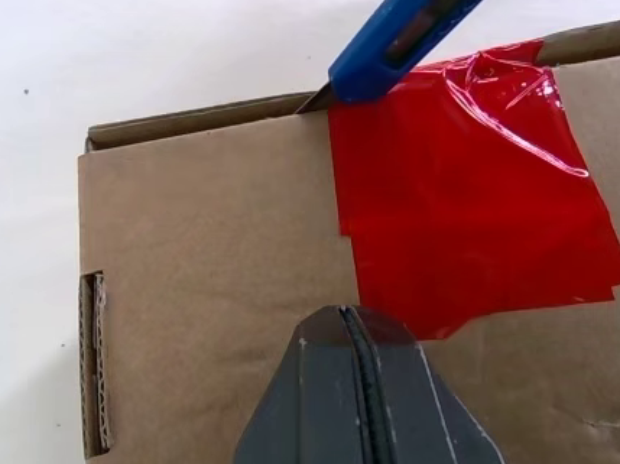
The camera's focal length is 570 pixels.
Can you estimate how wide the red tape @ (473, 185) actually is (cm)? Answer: About 5.0 cm across.
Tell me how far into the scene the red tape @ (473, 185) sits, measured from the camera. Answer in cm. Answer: It's about 11.0 cm away.
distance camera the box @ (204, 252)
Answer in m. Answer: Close to 0.111 m.
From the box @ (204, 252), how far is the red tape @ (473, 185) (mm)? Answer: Roughly 53 mm in a straight line.
